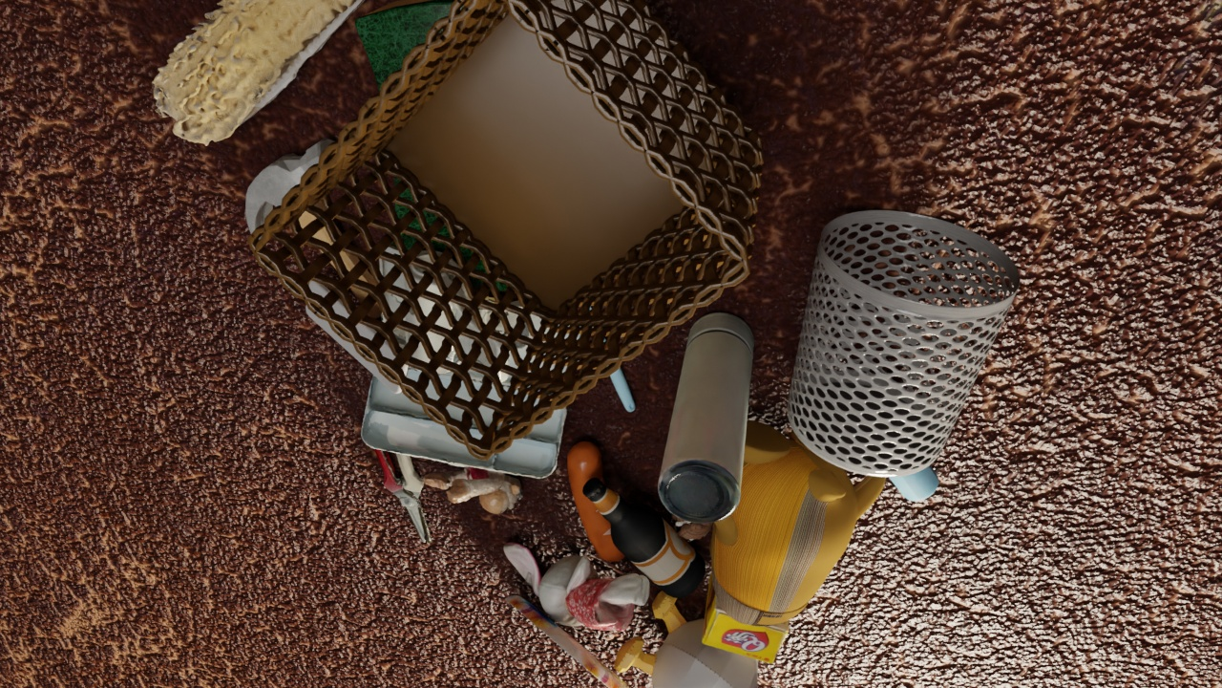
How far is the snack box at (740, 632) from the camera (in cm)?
97.7
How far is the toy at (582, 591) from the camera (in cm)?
102.6
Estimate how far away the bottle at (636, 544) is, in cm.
96.8
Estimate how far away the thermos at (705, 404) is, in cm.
77.5
